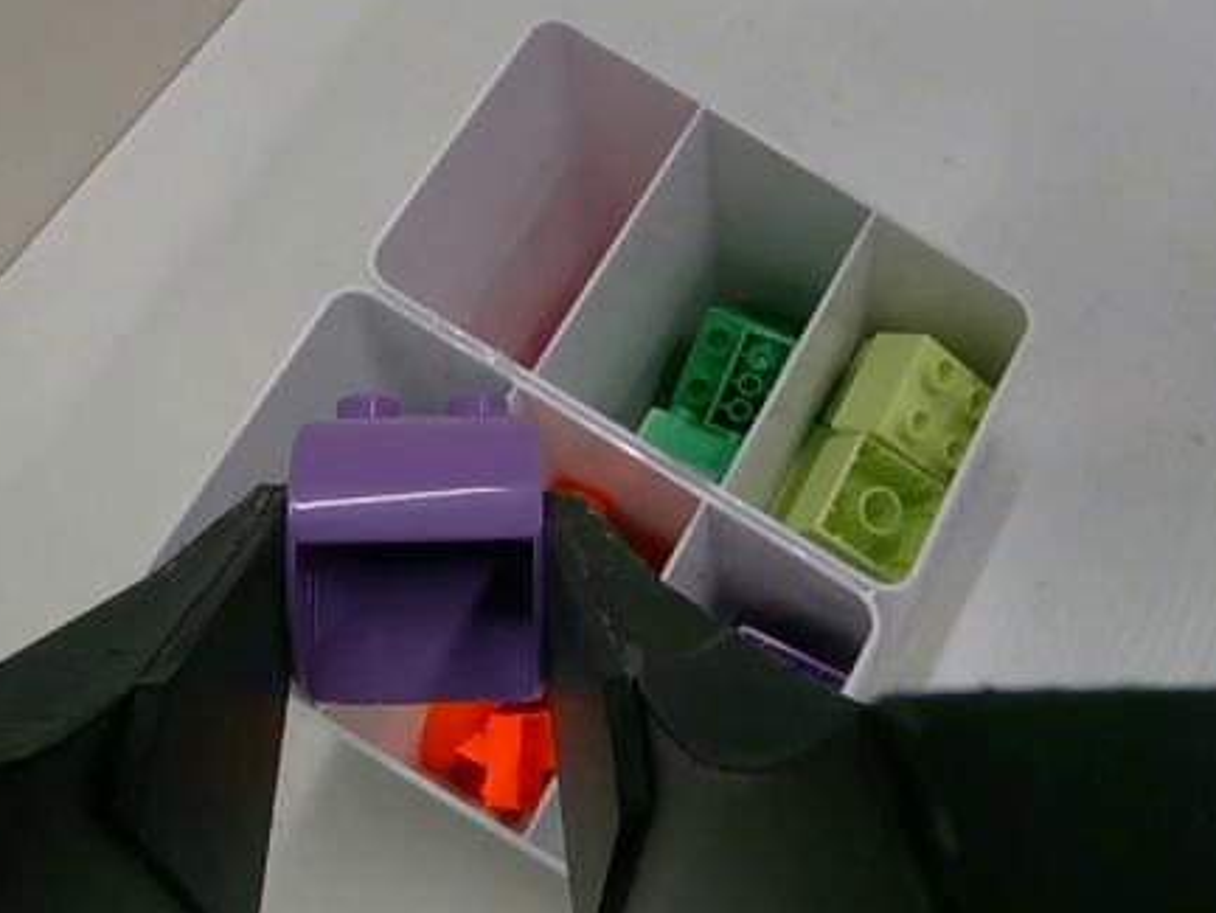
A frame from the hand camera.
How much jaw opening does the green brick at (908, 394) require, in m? 0.037
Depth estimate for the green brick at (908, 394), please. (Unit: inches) 11.7
